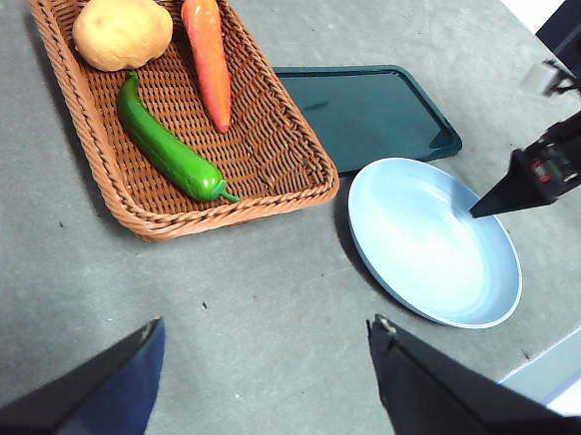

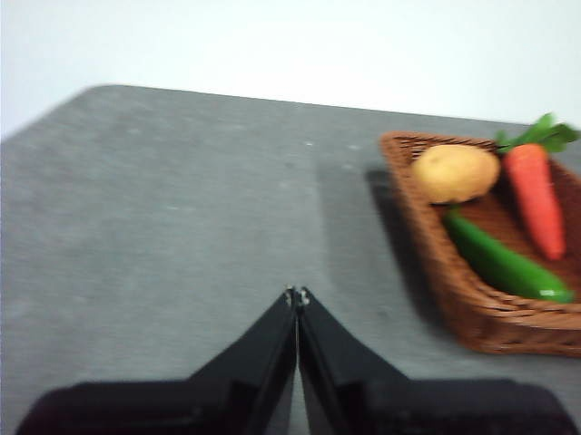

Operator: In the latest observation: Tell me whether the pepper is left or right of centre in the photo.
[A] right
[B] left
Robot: [A] right
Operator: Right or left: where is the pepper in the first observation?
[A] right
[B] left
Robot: [B] left
